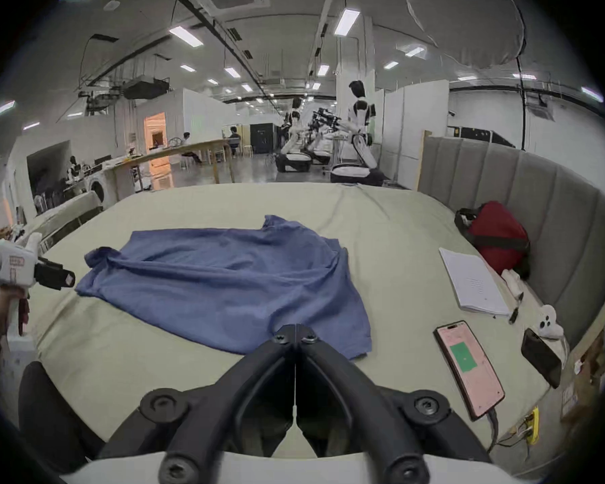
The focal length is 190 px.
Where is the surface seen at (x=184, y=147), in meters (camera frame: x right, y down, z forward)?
(-1.158, -0.940, 1.505)

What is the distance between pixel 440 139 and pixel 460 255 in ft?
2.25

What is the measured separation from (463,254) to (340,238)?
14.06 inches

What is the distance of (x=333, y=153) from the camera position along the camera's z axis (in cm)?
400.6

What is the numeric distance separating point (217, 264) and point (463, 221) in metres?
0.76

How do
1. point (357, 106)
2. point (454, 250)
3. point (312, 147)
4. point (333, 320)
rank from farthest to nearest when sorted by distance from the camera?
point (312, 147)
point (357, 106)
point (454, 250)
point (333, 320)

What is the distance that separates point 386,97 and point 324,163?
220.3 centimetres

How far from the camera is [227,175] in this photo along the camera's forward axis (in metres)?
3.85

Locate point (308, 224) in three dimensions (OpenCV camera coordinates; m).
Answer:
(0.018, -0.048, 0.536)

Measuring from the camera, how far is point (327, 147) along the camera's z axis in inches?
174.97

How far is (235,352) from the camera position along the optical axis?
21.0 cm

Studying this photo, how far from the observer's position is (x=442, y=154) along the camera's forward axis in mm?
708

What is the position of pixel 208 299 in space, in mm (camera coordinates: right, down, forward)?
(-154, 94, 280)

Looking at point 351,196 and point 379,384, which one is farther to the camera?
point 351,196

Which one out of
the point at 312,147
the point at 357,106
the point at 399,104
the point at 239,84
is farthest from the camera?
the point at 239,84

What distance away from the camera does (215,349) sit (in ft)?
0.70

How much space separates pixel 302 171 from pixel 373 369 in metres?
3.78

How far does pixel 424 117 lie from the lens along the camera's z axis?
1952mm

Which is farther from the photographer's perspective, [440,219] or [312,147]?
[312,147]

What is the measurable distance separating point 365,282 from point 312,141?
4.83m

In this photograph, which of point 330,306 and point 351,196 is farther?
point 351,196

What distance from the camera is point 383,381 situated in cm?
17.8

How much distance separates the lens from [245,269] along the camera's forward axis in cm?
35.3
